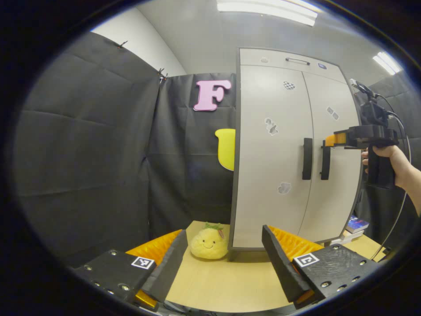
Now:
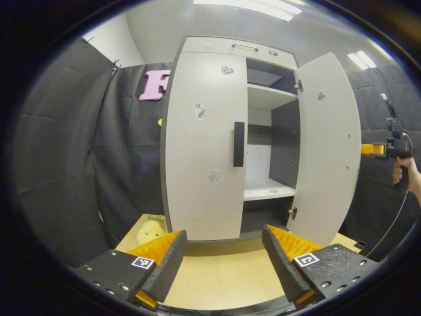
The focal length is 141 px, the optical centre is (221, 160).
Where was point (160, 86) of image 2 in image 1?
[213, 97]
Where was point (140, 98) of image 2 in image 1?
[195, 108]
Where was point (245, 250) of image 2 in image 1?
hidden
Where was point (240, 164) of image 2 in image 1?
[308, 177]
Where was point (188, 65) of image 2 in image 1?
[252, 80]
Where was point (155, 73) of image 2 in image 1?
[206, 83]
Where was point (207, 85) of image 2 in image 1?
[274, 100]
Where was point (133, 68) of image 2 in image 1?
[181, 77]
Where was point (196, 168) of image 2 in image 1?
[267, 181]
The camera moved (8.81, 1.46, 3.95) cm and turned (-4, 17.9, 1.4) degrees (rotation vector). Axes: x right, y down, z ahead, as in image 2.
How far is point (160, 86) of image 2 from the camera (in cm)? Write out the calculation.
In image 1: (213, 97)
Lens distortion: too large to triangulate
Estimated depth ≈ 91.1 cm
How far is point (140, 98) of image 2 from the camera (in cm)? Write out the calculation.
In image 1: (195, 108)
Lens distortion: too large to triangulate
Estimated depth ≈ 86.9 cm
